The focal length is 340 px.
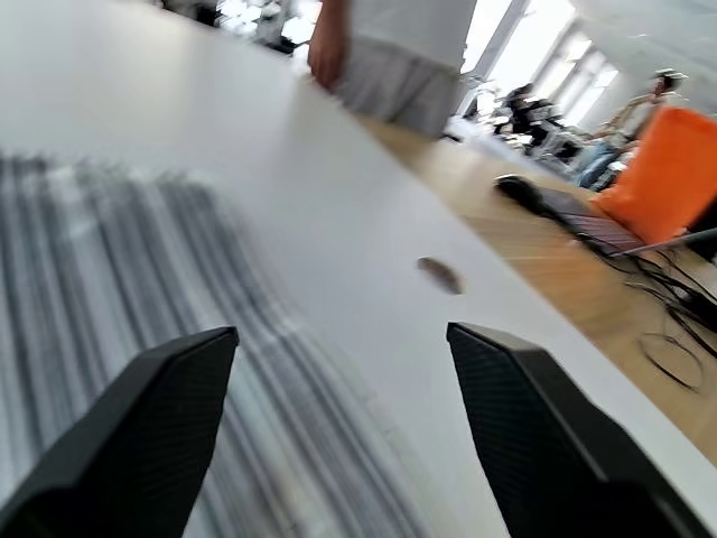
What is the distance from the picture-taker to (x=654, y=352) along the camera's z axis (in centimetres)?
35.9

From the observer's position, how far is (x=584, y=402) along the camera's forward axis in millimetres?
60

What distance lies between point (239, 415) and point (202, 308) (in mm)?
58

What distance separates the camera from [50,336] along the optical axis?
5.14 inches

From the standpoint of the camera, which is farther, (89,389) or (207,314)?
(207,314)

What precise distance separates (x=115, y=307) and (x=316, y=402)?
98mm

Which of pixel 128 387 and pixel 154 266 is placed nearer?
pixel 128 387

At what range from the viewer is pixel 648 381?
0.306 meters

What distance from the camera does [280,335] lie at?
17.6 cm

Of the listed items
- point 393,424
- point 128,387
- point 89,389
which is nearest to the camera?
point 128,387

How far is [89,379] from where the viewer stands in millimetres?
126

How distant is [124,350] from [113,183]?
123mm

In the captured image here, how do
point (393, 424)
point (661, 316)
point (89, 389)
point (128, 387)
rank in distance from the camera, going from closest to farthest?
point (128, 387)
point (89, 389)
point (393, 424)
point (661, 316)

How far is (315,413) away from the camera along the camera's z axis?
0.501 ft

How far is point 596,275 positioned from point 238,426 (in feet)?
1.638

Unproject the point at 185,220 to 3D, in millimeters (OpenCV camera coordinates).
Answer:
(-103, -45, 206)

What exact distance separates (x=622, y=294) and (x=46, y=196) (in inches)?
22.78

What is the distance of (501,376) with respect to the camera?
0.237 feet

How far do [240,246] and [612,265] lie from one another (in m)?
0.572

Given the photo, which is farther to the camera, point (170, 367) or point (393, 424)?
point (393, 424)

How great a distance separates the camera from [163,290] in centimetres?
16.5

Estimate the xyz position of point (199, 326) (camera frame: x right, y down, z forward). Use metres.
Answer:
(-0.073, 0.015, 0.160)

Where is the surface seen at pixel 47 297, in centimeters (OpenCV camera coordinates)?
(-12.7, 0.1, 14.0)
